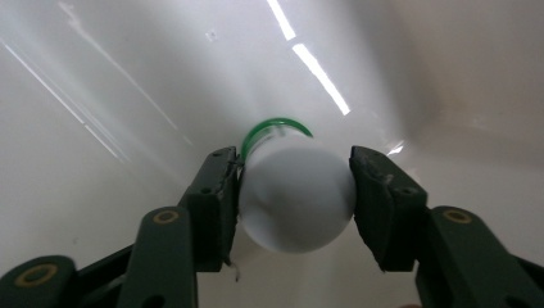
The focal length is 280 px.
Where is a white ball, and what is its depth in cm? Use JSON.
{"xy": [295, 195], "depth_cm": 8.5}
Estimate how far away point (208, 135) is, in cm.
14.1
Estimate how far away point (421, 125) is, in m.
0.149
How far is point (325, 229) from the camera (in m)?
0.087
